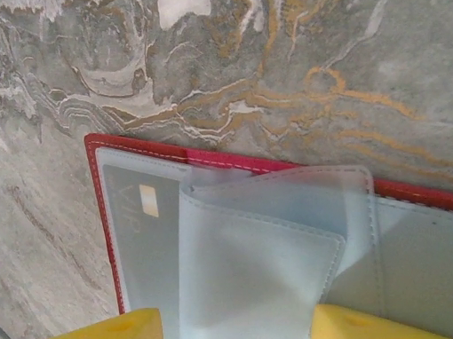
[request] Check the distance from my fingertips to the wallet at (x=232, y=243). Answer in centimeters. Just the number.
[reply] 2
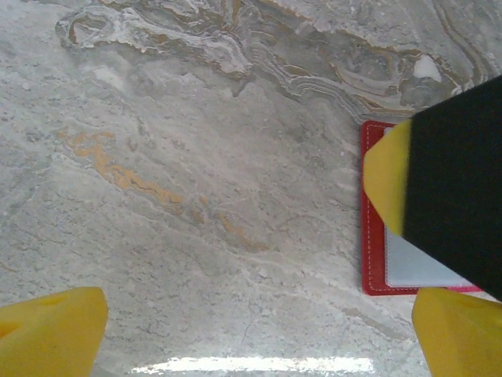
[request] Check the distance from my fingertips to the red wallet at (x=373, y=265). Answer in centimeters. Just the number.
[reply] 11
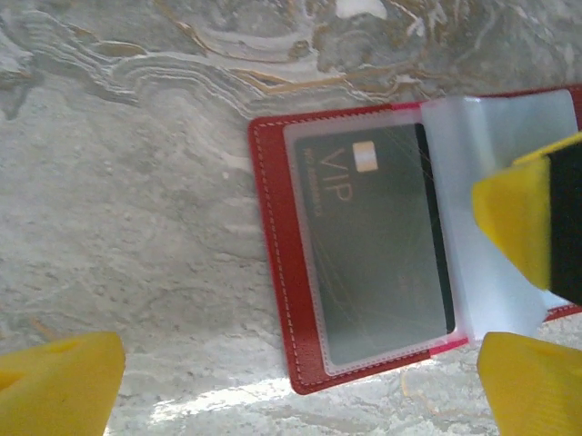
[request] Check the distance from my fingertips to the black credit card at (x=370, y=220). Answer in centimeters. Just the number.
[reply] 6
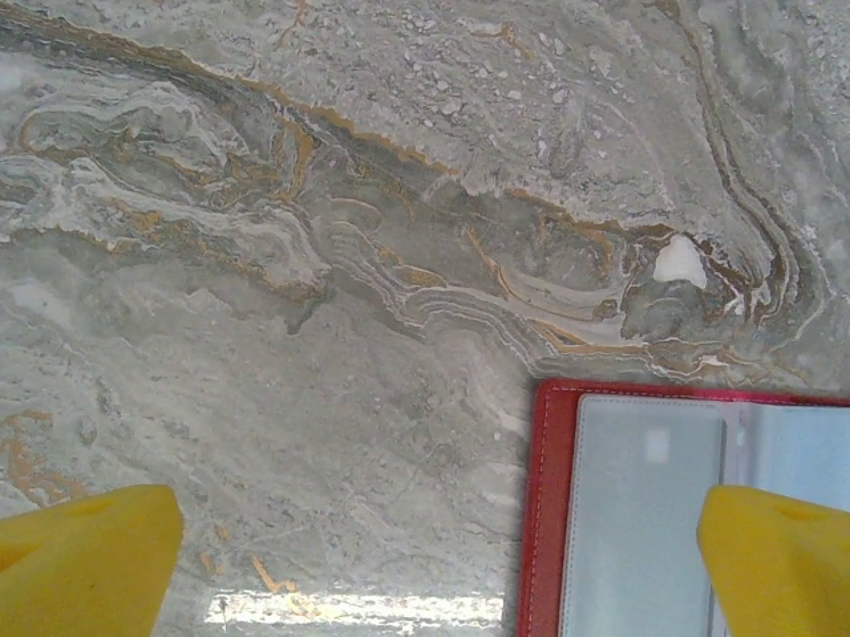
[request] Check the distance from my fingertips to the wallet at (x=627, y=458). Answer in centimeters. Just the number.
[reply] 10
